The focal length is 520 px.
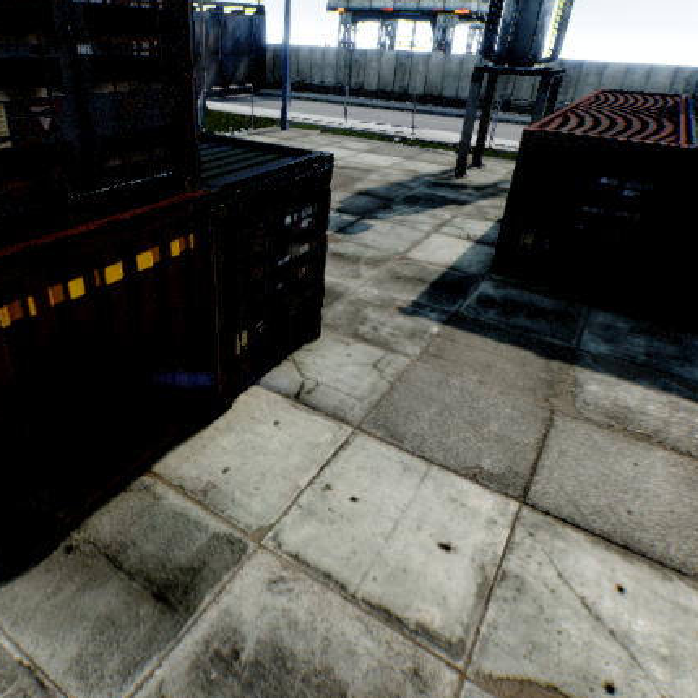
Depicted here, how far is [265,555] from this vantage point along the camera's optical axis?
519cm

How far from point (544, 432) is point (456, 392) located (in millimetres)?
1230

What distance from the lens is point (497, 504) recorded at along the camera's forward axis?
612cm

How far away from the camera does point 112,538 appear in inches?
201

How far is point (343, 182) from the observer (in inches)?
683

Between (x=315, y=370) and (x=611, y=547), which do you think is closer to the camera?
(x=611, y=547)

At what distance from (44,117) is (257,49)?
4218cm

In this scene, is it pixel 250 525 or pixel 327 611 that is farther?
pixel 250 525

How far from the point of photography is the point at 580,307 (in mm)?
10547

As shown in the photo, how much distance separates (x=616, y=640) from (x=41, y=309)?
18.3ft

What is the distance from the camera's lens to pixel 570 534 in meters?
5.89

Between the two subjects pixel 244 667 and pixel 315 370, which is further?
pixel 315 370

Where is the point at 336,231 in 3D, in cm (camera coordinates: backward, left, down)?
(-1319, 36, -306)

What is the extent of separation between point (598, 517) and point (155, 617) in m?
4.65

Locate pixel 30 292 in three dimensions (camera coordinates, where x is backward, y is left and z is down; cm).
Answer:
(-375, 248, -44)

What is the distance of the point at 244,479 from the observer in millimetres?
5955

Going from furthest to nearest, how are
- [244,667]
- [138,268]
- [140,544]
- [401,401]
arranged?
[401,401] → [140,544] → [138,268] → [244,667]

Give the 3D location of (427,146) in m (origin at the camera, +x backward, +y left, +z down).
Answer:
(-23.90, -3.54, -9.41)

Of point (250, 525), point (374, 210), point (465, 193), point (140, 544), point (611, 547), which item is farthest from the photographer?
point (465, 193)

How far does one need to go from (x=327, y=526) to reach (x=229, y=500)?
1084mm

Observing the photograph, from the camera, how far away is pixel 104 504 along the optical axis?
5433mm

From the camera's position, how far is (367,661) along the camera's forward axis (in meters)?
4.52

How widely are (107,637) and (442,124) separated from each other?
32082mm
